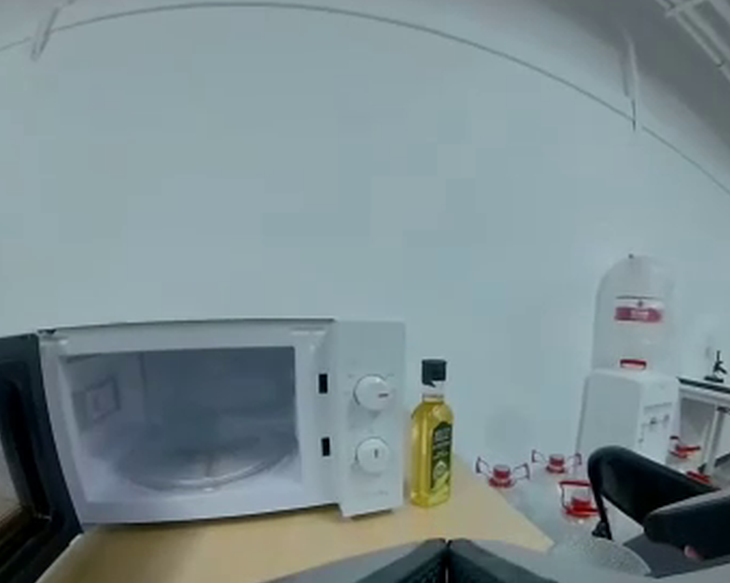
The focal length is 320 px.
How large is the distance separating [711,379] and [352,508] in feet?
7.910

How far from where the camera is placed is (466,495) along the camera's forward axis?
1.250ft

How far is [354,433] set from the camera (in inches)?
13.32

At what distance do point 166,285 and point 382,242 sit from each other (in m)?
0.639

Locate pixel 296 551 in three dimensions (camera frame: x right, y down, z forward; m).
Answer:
(-0.088, 0.269, 0.280)

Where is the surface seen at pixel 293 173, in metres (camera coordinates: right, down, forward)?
(-0.215, -0.356, 1.012)

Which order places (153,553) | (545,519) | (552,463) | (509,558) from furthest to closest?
(552,463) > (545,519) > (153,553) > (509,558)

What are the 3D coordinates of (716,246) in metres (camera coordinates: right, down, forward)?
(2.211, -0.478, 1.434)

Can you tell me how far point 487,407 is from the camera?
41.43 inches

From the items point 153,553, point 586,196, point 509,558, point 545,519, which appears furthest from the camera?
point 586,196

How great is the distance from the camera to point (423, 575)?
69 mm

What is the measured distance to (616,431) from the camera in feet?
3.095

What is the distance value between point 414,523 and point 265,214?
90.2 cm

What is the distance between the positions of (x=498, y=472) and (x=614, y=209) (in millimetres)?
1270

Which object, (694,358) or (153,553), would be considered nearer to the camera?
(153,553)

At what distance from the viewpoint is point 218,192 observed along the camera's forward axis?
969mm

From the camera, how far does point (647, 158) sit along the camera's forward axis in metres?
1.323

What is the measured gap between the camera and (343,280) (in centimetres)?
100.9

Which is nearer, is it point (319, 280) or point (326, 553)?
point (326, 553)

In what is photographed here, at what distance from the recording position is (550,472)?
90.1 cm

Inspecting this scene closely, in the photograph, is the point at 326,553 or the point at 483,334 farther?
the point at 483,334

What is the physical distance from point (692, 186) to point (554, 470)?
1.932 meters

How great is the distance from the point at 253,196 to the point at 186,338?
0.736 metres
